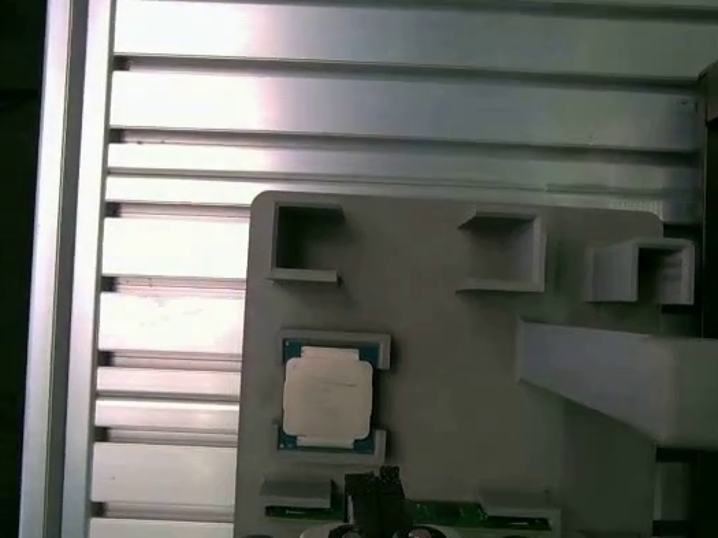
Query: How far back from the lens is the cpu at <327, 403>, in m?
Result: Roughly 0.263 metres.
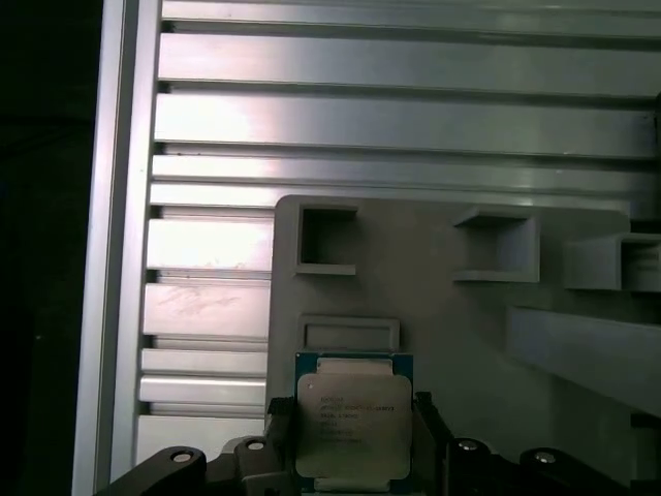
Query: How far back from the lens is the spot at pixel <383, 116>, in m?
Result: Roughly 0.259 metres.
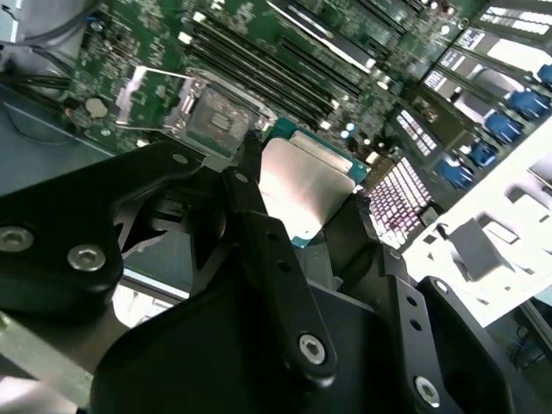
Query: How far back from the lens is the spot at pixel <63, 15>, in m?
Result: Roughly 0.306 metres.
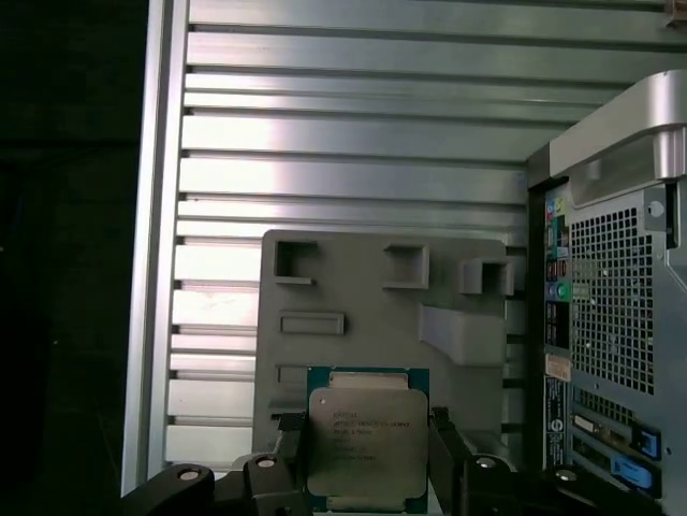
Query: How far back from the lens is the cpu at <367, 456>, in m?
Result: Roughly 0.150 metres.
